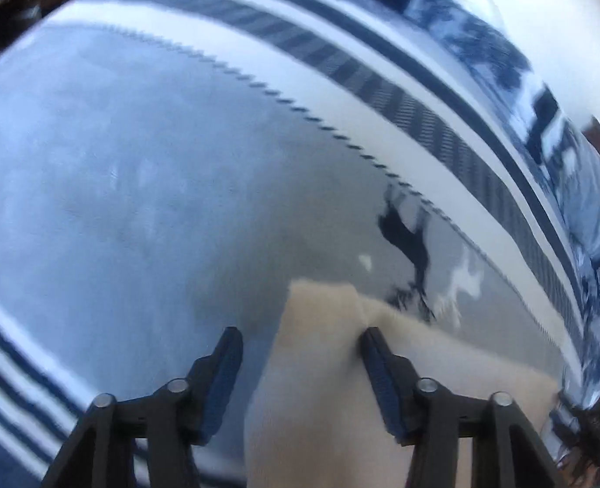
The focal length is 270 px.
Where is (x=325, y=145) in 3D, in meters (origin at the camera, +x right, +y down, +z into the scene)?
(0.019, -0.077, 0.198)

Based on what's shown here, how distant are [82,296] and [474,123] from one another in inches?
22.62

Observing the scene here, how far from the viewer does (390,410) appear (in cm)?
7.1

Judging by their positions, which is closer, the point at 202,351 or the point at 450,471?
the point at 450,471

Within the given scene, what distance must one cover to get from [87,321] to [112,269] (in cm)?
3.0

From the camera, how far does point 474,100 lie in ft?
1.436

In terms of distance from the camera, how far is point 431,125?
1.018 feet

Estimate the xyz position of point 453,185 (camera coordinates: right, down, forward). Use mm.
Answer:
(183, -73, 278)

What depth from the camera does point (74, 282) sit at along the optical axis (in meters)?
0.099

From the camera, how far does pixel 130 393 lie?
0.308 ft

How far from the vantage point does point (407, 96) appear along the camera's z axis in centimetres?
31.4

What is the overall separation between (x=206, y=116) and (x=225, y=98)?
0.027m

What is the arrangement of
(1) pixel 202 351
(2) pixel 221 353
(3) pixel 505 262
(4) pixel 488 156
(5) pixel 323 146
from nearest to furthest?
(2) pixel 221 353
(1) pixel 202 351
(5) pixel 323 146
(3) pixel 505 262
(4) pixel 488 156

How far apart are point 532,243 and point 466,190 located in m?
0.228

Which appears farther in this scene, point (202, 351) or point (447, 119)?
point (447, 119)

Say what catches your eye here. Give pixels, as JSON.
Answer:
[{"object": "dark deer motif", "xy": [407, 241]}, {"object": "striped bed blanket", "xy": [110, 197]}, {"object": "cream knitted garment", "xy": [319, 385]}]

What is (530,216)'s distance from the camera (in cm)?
38.0

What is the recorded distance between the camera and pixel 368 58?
31.7 centimetres
